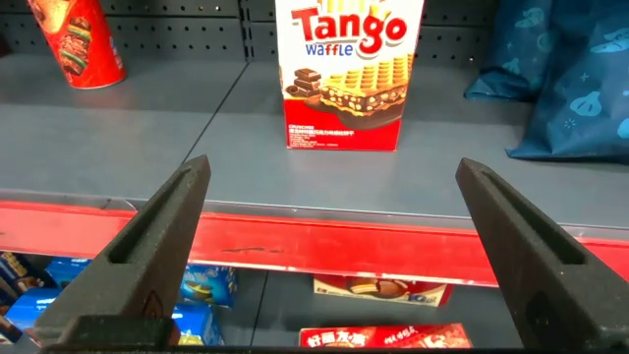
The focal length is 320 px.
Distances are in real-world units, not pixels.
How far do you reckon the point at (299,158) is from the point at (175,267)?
19.1 cm.

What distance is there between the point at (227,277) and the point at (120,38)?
41.7 cm.

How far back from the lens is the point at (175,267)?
9.2 cm.

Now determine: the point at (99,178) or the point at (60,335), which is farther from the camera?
The point at (99,178).

